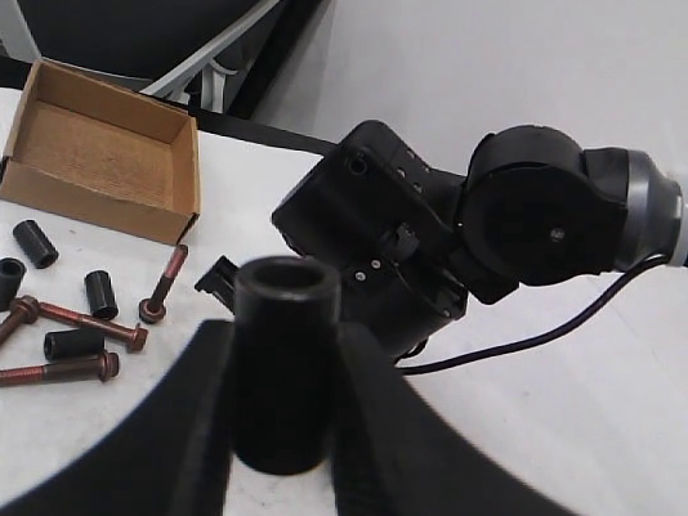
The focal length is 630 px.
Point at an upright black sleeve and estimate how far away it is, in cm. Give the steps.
Pixel: (285, 408)
Edges: (278, 475), (289, 257)
Size in the image = √((289 − 278)² + (475 − 257)²) = 218 px
True size ≈ 3.7 cm
Depth = focal length × true size ÷ size in the image = 630 × 3.7 ÷ 218 = 10.7 cm
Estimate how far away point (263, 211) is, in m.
0.640
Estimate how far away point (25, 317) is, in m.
0.404
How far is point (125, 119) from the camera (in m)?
0.617
